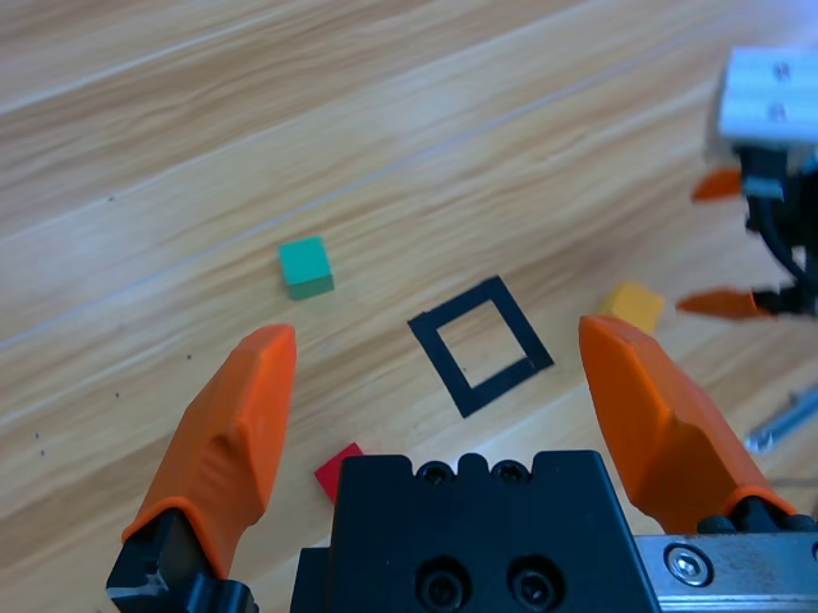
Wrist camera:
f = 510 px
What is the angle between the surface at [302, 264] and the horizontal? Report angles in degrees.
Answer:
0 deg.
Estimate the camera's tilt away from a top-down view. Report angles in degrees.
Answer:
19 deg.
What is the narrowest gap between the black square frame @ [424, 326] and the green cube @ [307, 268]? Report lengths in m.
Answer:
0.08 m.
